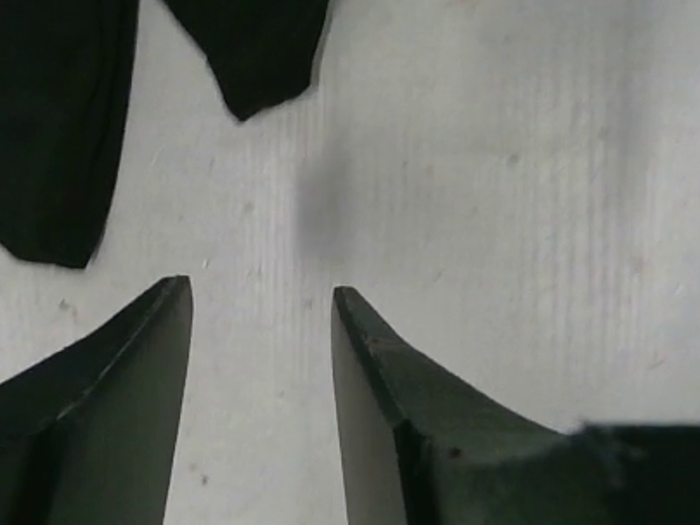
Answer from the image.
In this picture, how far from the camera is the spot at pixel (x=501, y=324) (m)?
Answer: 0.235 m
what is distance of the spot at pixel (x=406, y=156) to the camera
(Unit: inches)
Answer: 8.8 in
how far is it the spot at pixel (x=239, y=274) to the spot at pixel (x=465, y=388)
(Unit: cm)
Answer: 15.7 cm
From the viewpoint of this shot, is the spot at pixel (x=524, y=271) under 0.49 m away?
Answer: yes
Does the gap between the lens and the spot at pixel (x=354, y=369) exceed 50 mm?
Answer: yes
